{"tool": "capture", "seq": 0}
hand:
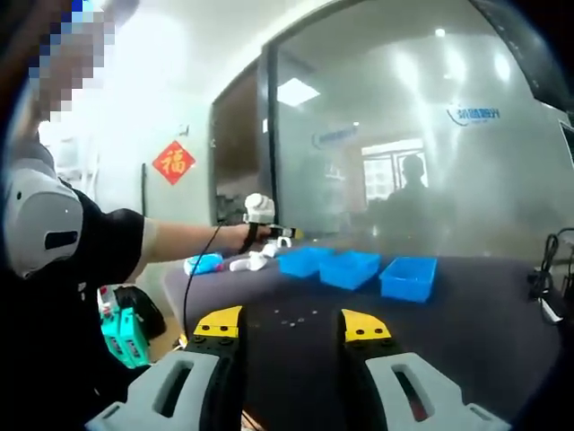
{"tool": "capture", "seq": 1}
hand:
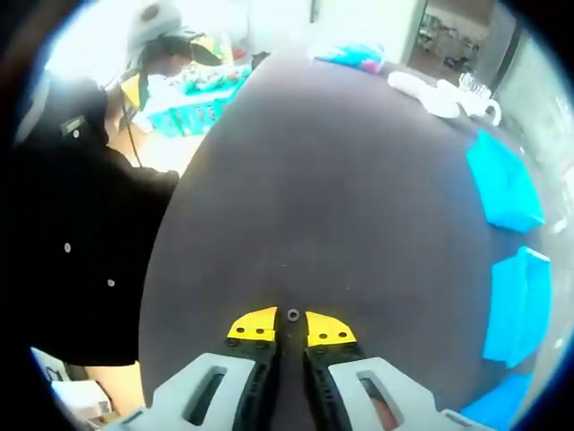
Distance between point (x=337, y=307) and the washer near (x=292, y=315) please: roughly 3.2 centimeters
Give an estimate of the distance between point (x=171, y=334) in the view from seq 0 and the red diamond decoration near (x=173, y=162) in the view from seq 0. roughly 154.7 centimeters
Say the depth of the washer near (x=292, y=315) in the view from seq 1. roughly 12.1 centimeters
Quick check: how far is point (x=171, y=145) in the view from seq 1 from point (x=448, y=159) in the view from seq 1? roughly 166.1 centimeters
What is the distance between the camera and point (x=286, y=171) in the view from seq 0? roughly 104.3 centimeters
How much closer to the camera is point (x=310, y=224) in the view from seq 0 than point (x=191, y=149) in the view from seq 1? 20.1 centimeters
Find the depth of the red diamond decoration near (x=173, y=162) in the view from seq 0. roughly 147.0 centimeters
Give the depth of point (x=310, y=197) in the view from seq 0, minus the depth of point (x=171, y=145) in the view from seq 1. -25.2 centimeters
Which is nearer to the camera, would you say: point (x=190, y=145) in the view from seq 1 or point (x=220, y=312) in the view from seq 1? point (x=220, y=312) in the view from seq 1
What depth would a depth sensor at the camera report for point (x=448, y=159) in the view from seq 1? roughly 17.8 centimeters
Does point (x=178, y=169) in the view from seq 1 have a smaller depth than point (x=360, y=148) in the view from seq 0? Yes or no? no
